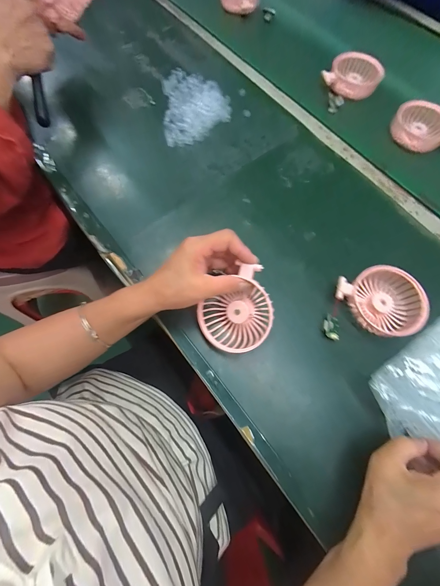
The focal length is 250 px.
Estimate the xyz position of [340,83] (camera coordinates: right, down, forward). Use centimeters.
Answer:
(23.0, -40.0, 47.4)

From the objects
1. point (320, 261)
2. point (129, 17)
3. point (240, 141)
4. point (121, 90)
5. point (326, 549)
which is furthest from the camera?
point (129, 17)

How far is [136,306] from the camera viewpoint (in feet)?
0.86

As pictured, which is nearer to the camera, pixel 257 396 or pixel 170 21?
pixel 257 396

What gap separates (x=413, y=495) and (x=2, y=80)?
2.289 ft

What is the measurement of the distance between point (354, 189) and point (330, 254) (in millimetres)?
114

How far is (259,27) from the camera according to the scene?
573mm

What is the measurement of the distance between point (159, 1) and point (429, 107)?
0.62 m

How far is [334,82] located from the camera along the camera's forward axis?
47.5 cm

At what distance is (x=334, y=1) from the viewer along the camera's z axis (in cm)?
68.8

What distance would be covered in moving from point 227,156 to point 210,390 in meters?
0.37

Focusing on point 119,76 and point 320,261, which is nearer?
point 320,261

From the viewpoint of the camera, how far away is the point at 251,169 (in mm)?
412

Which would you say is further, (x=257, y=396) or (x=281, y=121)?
(x=281, y=121)

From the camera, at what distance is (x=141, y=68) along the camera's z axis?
0.47 m

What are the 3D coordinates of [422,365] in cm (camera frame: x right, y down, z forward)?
(23.8, 8.6, 29.3)

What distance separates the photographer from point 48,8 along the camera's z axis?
0.40m

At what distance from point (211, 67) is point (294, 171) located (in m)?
0.30

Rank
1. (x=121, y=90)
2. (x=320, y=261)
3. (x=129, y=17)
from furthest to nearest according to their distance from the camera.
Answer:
(x=129, y=17), (x=121, y=90), (x=320, y=261)

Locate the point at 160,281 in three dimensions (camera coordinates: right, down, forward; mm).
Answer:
(-60, -12, 254)

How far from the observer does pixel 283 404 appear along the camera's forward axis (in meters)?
0.31

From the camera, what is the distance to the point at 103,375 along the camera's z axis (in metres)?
0.39

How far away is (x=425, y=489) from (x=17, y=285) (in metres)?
0.83
